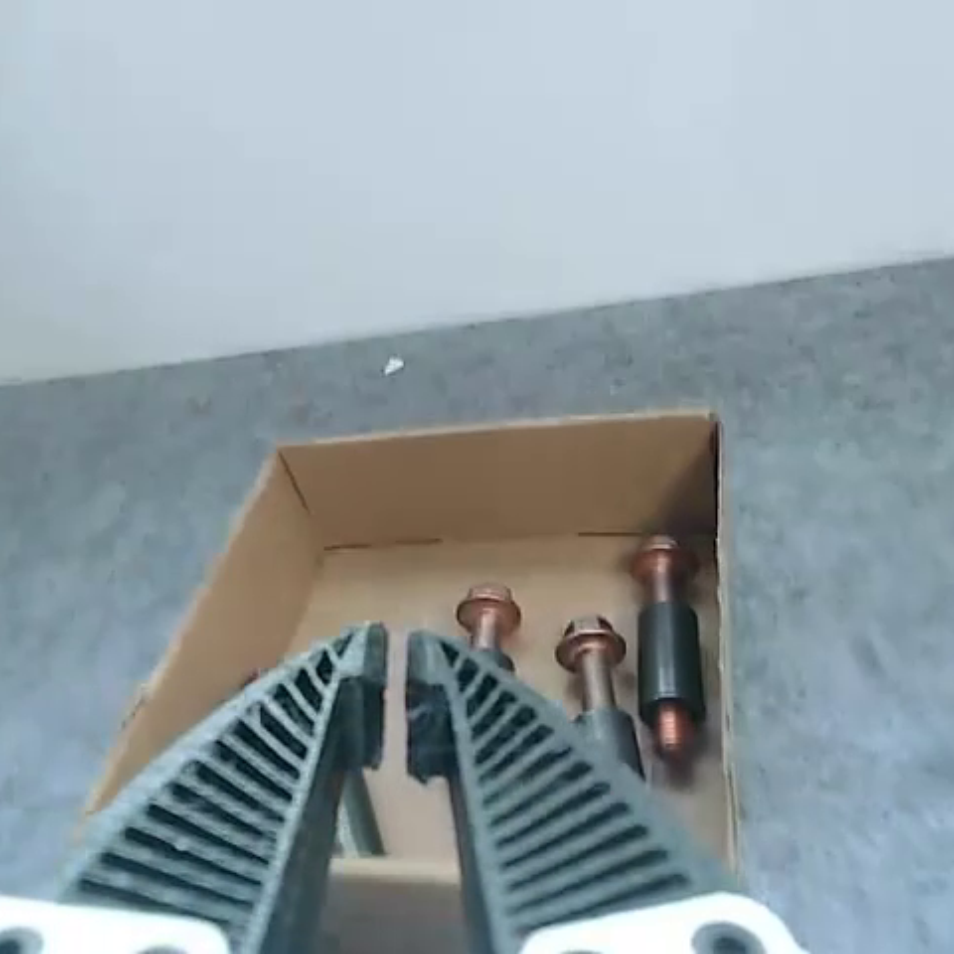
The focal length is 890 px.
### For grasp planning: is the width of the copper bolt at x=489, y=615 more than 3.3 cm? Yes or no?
No.

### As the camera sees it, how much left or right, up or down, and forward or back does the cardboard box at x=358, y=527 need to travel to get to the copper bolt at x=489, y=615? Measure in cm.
4.8 right, then 2.5 down, then 5.1 back

